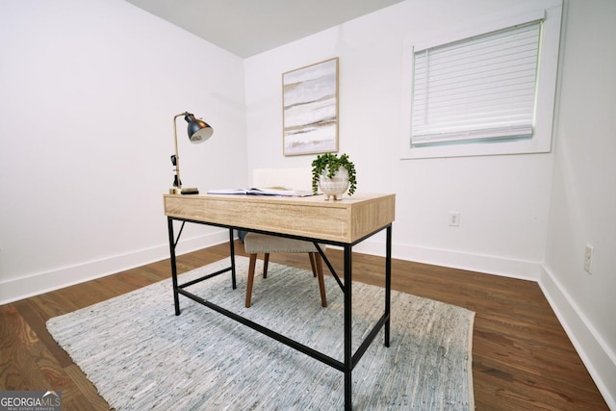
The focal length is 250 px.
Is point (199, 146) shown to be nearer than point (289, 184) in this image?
No

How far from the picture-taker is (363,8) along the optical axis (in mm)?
2359

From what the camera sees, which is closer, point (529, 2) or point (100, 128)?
point (529, 2)

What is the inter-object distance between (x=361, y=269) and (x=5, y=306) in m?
2.59

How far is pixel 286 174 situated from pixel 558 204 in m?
1.90

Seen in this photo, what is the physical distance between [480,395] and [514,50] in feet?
7.59

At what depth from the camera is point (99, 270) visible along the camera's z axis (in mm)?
2182

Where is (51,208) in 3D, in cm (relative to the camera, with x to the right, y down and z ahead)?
(-198, 2, 193)

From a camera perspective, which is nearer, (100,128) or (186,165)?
(100,128)

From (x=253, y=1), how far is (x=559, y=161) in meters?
2.78

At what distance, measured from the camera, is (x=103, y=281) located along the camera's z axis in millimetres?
2092

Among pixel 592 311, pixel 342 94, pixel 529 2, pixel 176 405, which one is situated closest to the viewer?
pixel 176 405

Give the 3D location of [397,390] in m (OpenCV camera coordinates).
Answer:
(0.35, 0.73, 0.98)

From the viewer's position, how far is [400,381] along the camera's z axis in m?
1.03

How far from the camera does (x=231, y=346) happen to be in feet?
4.16

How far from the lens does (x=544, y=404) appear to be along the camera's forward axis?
917 millimetres

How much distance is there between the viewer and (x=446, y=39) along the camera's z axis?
6.93 ft

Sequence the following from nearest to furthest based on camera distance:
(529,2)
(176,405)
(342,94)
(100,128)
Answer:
(176,405), (529,2), (100,128), (342,94)

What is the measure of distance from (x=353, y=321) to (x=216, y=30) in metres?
3.15

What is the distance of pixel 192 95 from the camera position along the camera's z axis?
9.23 ft

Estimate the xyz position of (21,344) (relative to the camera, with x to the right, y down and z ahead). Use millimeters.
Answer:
(-1486, 719, 1299)

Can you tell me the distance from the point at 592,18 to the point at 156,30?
3338 mm

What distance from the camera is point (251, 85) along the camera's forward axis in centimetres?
338
